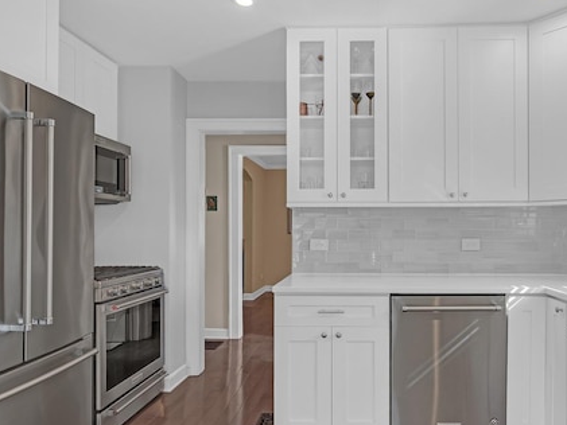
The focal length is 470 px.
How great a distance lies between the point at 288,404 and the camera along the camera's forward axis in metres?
2.62

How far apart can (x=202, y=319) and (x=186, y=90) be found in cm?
199

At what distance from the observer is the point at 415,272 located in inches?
125

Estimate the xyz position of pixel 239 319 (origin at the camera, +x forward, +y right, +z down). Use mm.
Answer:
(5428, -485, 1210)

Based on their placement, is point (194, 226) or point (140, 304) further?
point (194, 226)

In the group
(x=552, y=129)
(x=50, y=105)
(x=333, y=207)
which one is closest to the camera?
(x=50, y=105)

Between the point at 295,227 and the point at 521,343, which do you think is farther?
the point at 295,227

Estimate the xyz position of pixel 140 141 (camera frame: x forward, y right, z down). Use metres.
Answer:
(3.79, -1.08, -0.55)

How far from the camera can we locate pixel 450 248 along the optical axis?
124 inches

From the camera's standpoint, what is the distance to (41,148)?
205 centimetres

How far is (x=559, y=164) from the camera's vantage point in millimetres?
2598

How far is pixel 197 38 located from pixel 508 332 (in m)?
2.65

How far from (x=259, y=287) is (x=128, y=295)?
5.27m

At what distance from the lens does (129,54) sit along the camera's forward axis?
11.6ft

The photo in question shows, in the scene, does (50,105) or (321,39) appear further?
(321,39)

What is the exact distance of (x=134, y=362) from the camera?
3.29 meters

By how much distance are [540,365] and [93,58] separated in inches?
137

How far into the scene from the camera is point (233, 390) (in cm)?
372

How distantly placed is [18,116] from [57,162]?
1.01 ft

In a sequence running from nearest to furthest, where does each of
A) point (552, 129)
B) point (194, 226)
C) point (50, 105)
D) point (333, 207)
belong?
point (50, 105)
point (552, 129)
point (333, 207)
point (194, 226)

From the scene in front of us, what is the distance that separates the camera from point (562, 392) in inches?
89.2

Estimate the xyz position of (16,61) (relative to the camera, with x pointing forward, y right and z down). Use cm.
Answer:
(223, -116, -67)

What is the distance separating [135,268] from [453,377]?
2.31 meters
